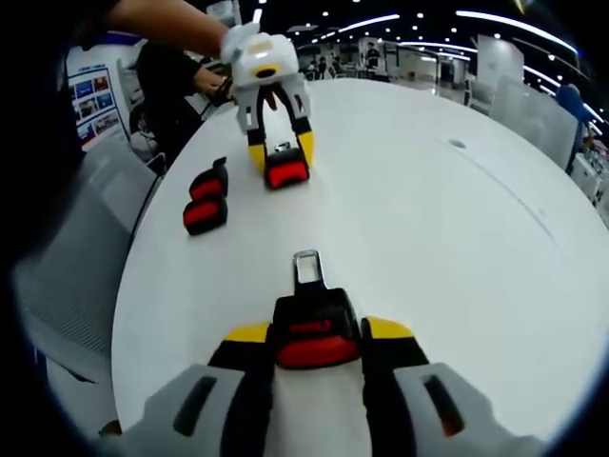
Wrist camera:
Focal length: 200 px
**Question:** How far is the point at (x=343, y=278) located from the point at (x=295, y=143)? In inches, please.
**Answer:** 11.0

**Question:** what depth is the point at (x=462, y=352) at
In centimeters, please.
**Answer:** 9.1

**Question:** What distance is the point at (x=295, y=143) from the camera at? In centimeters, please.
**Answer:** 33.9

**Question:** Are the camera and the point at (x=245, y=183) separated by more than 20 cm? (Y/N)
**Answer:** Y.

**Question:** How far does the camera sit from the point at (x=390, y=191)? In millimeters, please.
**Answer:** 212

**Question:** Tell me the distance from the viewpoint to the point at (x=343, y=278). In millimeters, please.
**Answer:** 150

